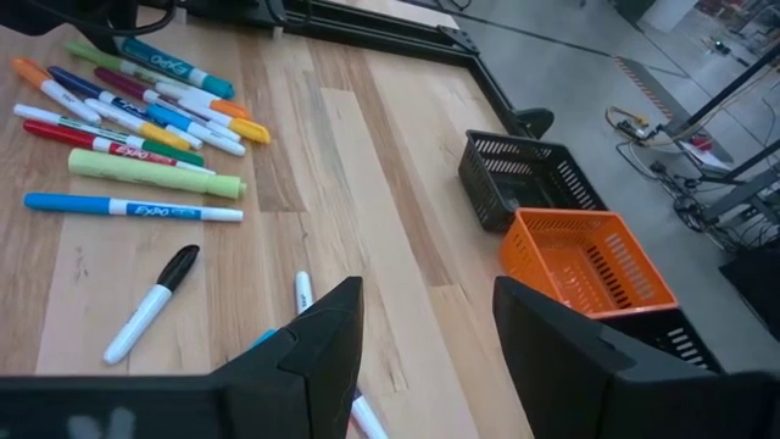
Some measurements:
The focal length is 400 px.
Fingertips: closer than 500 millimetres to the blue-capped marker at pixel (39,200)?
Yes.
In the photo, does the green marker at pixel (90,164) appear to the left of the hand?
Yes.
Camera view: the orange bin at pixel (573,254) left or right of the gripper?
Right.
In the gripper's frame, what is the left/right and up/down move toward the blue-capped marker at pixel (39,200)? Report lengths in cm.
24.6 centimetres to the left, 2.3 centimetres down.
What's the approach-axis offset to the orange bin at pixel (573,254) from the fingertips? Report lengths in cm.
Roughly 31.2 centimetres.
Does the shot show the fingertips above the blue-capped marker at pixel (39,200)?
No.
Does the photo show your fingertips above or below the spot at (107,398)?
Above.
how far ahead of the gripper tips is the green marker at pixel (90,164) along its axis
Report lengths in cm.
Roughly 19.0 centimetres.
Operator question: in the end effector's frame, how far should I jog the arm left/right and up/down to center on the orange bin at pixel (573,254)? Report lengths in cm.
19.6 centimetres to the right, 13.7 centimetres down.
